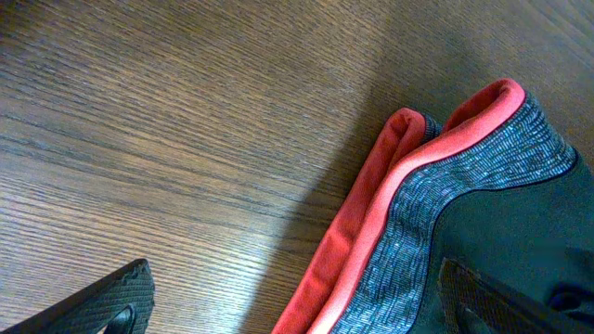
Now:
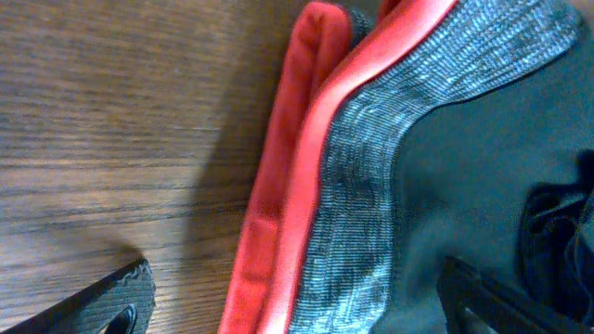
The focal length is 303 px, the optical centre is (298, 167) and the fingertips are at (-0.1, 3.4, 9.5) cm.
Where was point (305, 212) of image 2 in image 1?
[373, 235]
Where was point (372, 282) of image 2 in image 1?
[407, 300]
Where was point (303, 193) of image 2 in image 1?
[375, 222]
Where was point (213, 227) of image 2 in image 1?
[304, 233]
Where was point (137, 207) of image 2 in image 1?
[266, 204]
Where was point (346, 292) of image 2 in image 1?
[388, 300]
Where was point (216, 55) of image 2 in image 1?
[339, 125]
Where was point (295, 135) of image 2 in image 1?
[377, 185]
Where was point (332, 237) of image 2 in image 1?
[387, 257]
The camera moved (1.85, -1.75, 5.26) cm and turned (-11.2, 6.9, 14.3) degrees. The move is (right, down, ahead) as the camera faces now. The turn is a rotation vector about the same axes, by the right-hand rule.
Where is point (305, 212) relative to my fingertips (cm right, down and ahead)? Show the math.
In image 1: (373, 235)
Lens distortion: small
Corrected for the turn = (373, 235) rotated by (11.2, -6.9, -14.3) degrees = (341, 159)
Disparity in y = 159 - 212 = -53 px
Pixels from centre = 159 - 167 = -8 px
Depth = (focal length · move down - pixels from centre · move ahead) / disparity = (303 · (-1.75) - (-8) · 5.26) / (-53) = (-530.25 - (-42.08)) / (-53) = -488.17 / (-53) = 9.2 cm
Right of the camera = (x - centre x) · depth / focal length = (305 - 298) · 9.2 / 303 = 0.2 cm
Down from the camera = (y - centre y) · depth / focal length = (212 - 167) · 9.2 / 303 = 1.4 cm
Offset = (right, down, depth) - fingertips = (0.2, 1.4, 9.2) - (-0.1, 3.4, 9.5) = (0.3, -2.0, -0.3) cm
Between the fingers? no
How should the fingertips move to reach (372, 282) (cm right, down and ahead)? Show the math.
In image 1: (407, 300)
Lens distortion: small
Corrected for the turn = (407, 300) rotated by (11.2, -6.9, -14.3) degrees = (382, 208)
Disparity in y = 208 - 282 = -74 px
Pixels from centre = 208 - 167 = 41 px
Depth = (focal length · move down - pixels from centre · move ahead) / disparity = (303 · (-1.75) - 41 · 5.26) / (-74) = (-530.25 - 215.66) / (-74) = -745.91 / (-74) = 10.1 cm
Right of the camera = (x - centre x) · depth / focal length = (372 - 298) · 10.1 / 303 = 2.5 cm
Down from the camera = (y - centre y) · depth / focal length = (282 - 167) · 10.1 / 303 = 3.8 cm
Offset = (right, down, depth) - fingertips = (2.5, 3.8, 10.1) - (-0.1, 3.4, 9.5) = (2.6, 0.4, 0.6) cm
Between the fingers? maybe
